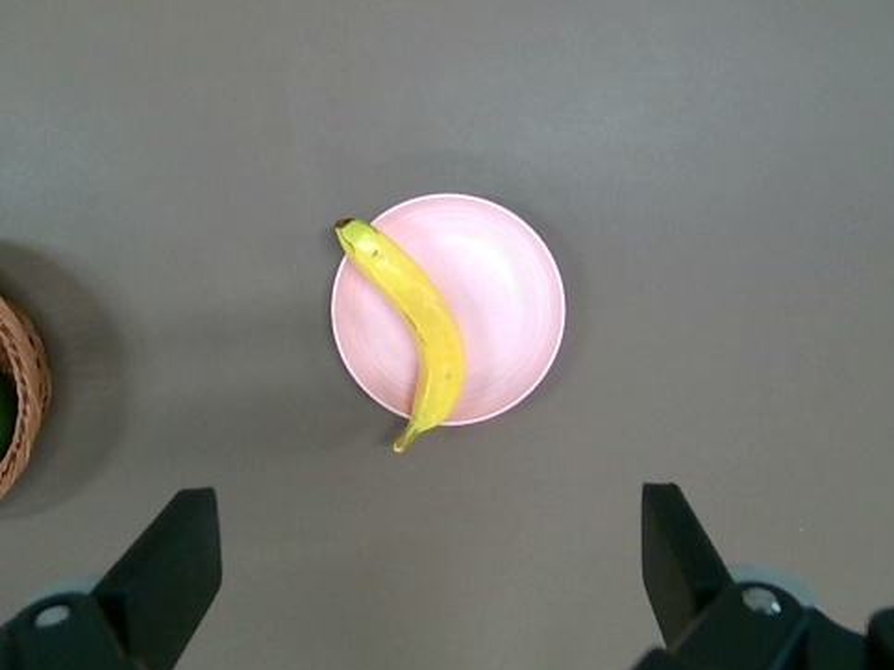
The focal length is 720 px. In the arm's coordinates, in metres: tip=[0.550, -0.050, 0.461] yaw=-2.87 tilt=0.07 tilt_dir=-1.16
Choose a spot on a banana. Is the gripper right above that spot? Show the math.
Banana: pixel (372, 252)
Spot straight below the gripper: (466, 282)
Error right in the picture: about -0.074 m
Error up in the picture: about 0.030 m
Picture right, in the arm's axes = (cos(yaw), sin(yaw)) = (cos(-2.87), sin(-2.87)) = (-0.963, -0.268)
Picture up, in the arm's axes = (-sin(yaw), cos(yaw)) = (0.268, -0.963)
Move = error right * picture right + error up * picture up = -0.074 * (-0.963, -0.268) + 0.030 * (0.268, -0.963) = (0.079, -0.009) m
Target = tip + move = (0.550, -0.050) + (0.079, -0.009) = (0.629, -0.059) m
Length of the move = sqrt(0.079^2 + (-0.009)^2) = 0.080 m
Lined up (within 0.02 m)? 0.080 >= 0.02, so no
